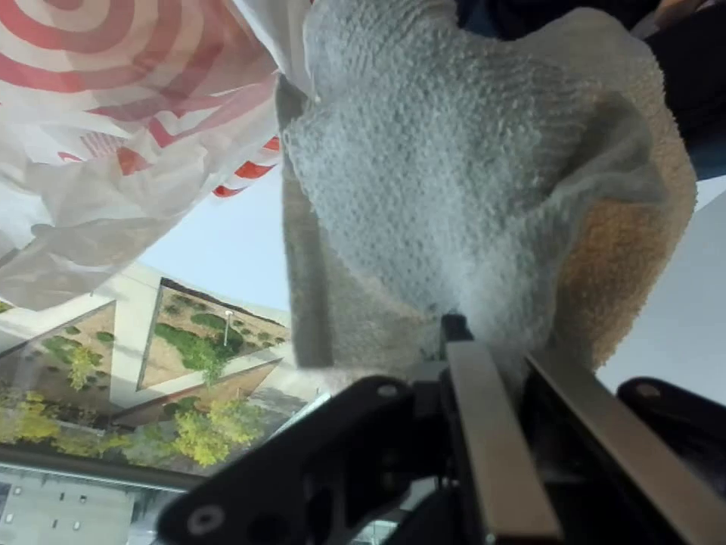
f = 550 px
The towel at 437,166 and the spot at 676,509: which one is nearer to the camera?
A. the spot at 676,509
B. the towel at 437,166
A
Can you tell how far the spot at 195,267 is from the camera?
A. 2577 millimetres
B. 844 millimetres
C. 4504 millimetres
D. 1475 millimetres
B
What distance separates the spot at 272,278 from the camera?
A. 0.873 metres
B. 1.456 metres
A
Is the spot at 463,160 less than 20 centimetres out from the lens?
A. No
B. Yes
B
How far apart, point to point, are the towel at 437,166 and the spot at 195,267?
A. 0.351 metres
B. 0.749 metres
B
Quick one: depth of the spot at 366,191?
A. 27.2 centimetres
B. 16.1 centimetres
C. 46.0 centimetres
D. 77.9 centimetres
B
